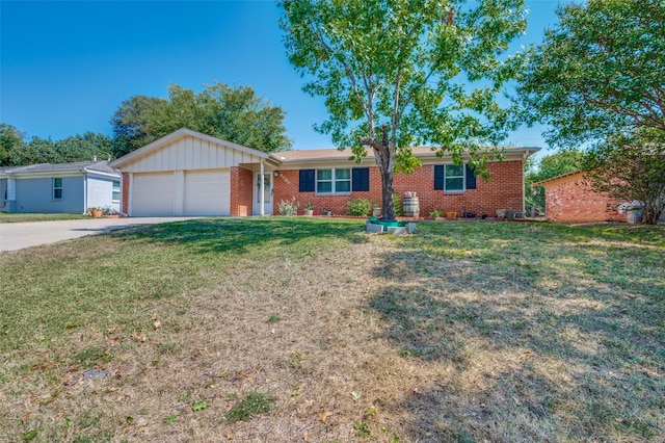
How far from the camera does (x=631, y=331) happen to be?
2848 mm

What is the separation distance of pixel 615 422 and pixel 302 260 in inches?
150

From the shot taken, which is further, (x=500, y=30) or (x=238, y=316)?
(x=500, y=30)

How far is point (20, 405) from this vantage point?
231 centimetres

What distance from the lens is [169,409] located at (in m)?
2.24

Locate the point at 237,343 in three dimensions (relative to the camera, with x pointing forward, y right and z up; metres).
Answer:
(2.96, -0.88, -1.12)

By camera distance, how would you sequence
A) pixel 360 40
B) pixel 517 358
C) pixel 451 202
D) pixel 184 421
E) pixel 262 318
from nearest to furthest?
1. pixel 184 421
2. pixel 517 358
3. pixel 262 318
4. pixel 360 40
5. pixel 451 202

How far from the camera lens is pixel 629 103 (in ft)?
21.9

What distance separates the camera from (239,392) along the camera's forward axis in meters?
2.36

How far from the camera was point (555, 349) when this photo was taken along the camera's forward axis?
2.62 metres

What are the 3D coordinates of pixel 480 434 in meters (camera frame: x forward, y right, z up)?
(1.87, 0.86, -1.24)

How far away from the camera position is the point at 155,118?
25.4 meters

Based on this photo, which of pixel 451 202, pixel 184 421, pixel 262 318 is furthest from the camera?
pixel 451 202

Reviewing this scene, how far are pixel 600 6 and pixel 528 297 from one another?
284 inches

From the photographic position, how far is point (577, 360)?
8.18 ft

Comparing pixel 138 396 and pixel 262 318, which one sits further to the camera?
pixel 262 318

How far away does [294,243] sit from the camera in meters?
6.00

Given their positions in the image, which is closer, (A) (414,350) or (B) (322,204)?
(A) (414,350)

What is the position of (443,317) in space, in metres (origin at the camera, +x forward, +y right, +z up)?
(3.17, 1.09, -0.95)

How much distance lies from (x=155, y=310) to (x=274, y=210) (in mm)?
11570

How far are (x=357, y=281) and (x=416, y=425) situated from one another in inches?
87.7

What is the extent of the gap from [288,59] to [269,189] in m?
8.38

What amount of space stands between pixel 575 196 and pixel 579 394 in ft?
56.8
